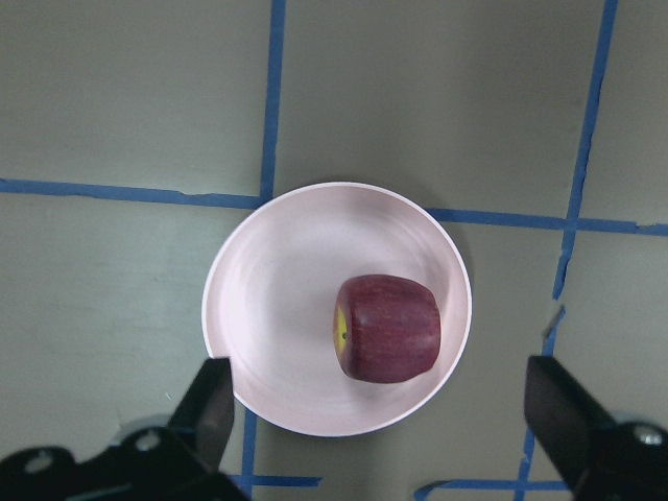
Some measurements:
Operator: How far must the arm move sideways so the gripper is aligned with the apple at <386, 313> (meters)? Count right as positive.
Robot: 0.013
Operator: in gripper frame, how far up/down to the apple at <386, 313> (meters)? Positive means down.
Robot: 0.034
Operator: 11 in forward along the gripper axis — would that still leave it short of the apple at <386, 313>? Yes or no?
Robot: No
